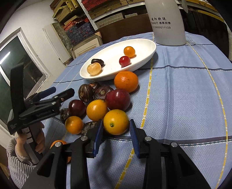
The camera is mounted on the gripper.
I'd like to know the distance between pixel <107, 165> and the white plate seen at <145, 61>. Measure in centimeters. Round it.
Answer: 21
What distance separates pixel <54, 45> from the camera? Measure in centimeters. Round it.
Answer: 101
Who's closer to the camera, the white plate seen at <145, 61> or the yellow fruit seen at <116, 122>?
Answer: yellow fruit
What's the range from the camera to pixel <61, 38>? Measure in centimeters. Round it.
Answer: 108
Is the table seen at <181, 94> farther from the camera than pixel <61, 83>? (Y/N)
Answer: N
